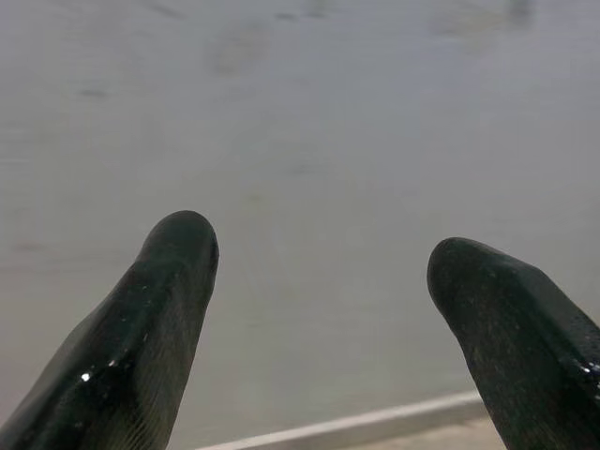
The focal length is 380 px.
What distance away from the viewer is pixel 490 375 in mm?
77

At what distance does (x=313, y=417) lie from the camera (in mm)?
785

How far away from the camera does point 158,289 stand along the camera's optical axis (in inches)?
2.60

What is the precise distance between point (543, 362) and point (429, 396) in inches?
30.67

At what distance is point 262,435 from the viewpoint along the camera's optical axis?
0.81 metres

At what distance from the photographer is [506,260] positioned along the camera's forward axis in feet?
0.26

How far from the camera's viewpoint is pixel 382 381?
2.412ft

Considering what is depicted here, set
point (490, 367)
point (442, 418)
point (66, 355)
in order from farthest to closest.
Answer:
point (442, 418) → point (490, 367) → point (66, 355)

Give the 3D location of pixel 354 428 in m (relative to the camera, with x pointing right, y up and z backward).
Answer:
(0.106, -0.426, -0.788)

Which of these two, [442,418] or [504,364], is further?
[442,418]

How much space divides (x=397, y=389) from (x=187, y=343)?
757mm

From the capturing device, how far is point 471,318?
84 mm

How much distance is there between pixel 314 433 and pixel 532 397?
840 millimetres

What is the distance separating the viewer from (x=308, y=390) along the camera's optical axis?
753 mm

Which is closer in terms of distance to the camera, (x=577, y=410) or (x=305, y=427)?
(x=577, y=410)

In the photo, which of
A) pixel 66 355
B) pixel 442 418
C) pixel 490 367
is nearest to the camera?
pixel 66 355

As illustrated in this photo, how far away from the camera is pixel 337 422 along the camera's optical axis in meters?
0.79

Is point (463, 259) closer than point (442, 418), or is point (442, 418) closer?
point (463, 259)

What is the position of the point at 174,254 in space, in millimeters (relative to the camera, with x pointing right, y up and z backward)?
(-27, -6, -77)

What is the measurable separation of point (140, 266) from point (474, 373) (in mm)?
75

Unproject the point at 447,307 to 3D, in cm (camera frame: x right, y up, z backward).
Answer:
(3.7, -2.1, -9.6)

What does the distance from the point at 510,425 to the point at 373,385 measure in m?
0.73
